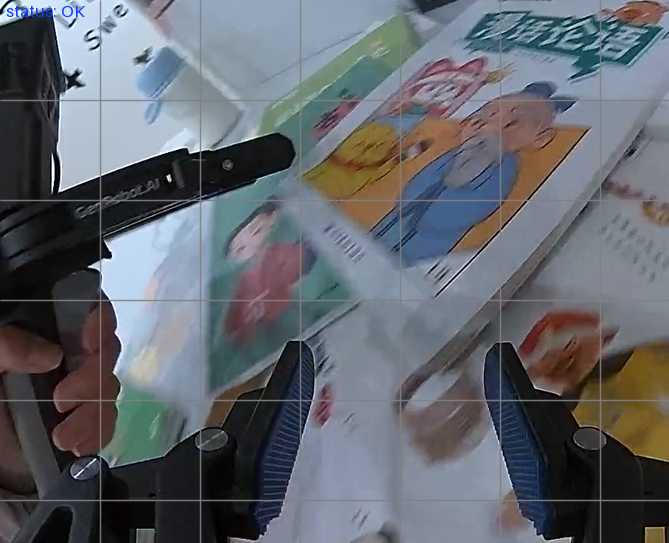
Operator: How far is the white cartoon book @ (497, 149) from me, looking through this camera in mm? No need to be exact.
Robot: 169
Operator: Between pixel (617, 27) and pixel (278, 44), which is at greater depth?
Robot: pixel (278, 44)
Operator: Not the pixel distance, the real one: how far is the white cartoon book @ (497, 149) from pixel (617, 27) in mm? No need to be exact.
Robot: 100
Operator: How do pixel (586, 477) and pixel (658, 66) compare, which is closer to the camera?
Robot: pixel (586, 477)
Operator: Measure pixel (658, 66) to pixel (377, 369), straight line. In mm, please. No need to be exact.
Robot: 182
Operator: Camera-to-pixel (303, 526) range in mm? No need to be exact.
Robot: 164
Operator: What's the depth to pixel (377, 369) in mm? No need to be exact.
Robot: 175
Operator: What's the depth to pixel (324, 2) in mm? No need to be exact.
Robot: 400
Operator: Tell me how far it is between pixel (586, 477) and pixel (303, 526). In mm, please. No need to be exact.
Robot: 136
